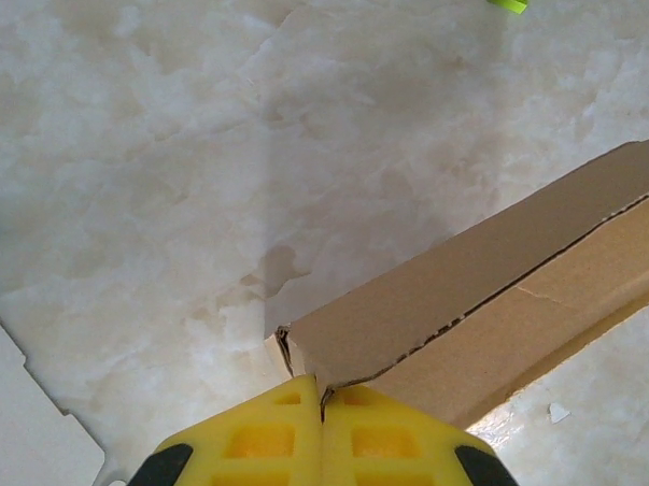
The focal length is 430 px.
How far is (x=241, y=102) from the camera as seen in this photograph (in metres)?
0.296

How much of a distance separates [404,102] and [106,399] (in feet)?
0.924

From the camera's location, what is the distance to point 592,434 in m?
0.288

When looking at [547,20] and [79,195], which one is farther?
[547,20]

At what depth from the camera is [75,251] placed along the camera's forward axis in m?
0.258

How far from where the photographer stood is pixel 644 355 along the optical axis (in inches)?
12.08

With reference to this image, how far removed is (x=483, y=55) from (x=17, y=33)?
1.110 ft

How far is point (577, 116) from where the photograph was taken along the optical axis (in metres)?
0.342

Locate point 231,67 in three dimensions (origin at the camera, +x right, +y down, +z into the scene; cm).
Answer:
(-6.6, -12.5, 30.0)

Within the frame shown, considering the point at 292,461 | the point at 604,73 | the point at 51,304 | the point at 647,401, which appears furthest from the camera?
the point at 604,73

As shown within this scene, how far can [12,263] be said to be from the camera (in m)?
0.250

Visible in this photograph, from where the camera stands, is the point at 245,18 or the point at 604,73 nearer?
the point at 245,18

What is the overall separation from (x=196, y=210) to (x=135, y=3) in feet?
0.522

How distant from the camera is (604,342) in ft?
0.997

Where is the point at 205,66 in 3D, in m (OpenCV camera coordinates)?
(-0.084, -0.125, 0.297)

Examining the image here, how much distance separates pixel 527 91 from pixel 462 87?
0.187 ft

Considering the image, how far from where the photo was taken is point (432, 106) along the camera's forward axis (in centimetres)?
32.1

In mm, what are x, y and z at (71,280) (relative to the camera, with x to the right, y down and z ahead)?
(-154, 23, 254)

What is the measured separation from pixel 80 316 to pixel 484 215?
27.8 centimetres

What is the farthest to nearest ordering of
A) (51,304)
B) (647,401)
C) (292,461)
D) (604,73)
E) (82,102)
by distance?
1. (604,73)
2. (647,401)
3. (82,102)
4. (51,304)
5. (292,461)

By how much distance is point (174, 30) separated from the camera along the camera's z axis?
0.299 metres

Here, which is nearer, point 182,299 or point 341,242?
point 182,299

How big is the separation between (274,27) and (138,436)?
0.952 ft
